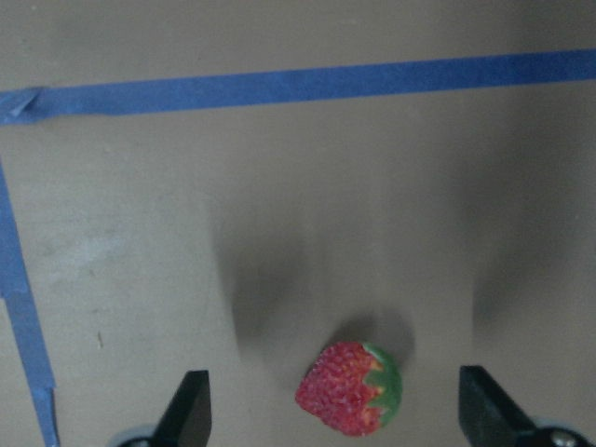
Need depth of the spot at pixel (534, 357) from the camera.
Approximately 6.9 in
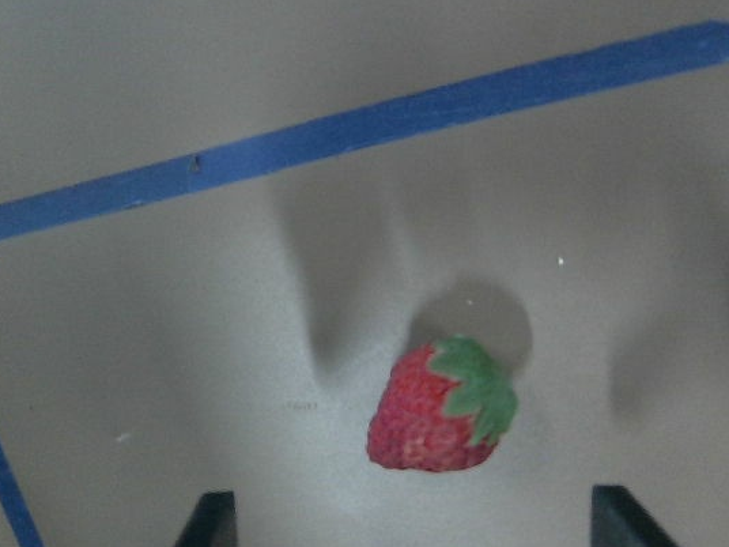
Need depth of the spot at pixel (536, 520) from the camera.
Approximately 7.1 in
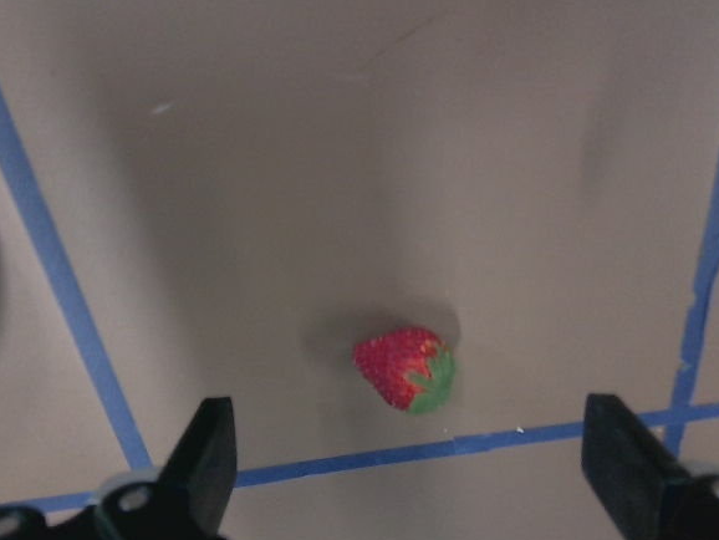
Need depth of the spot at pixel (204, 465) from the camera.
Approximately 4.7 in
